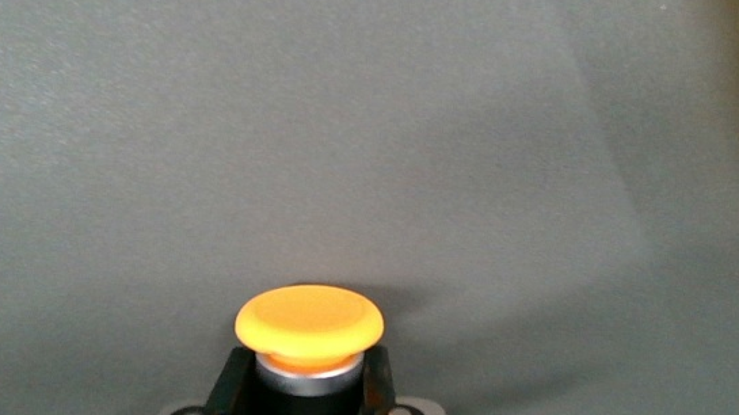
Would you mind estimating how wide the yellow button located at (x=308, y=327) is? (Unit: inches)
~1.6 in

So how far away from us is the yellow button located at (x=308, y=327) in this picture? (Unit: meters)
~0.138 m

